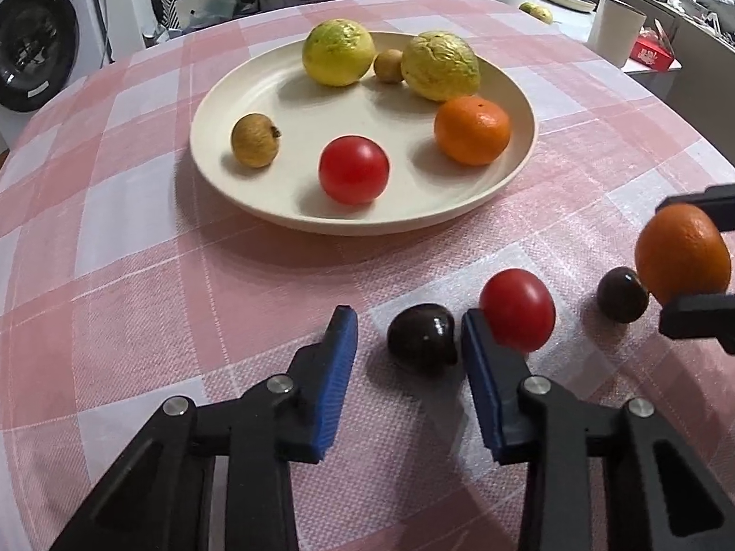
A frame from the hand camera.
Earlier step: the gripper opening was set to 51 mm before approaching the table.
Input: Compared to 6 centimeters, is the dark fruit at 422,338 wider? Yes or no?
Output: No.
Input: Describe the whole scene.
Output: A cream plate with several small round fruits sits on a table with a checked cloth. In front of it, a black gripper has its fingers around a dark round item, with a red one and another dark one nearby. At the right edge, a second black gripper holds an orange fruit.
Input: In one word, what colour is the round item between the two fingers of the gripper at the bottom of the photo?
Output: Black
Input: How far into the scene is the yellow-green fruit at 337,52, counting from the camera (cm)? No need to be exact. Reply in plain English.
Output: Around 20 centimeters.
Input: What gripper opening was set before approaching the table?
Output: 51 mm
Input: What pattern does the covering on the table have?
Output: It has a pink and white checked pattern.
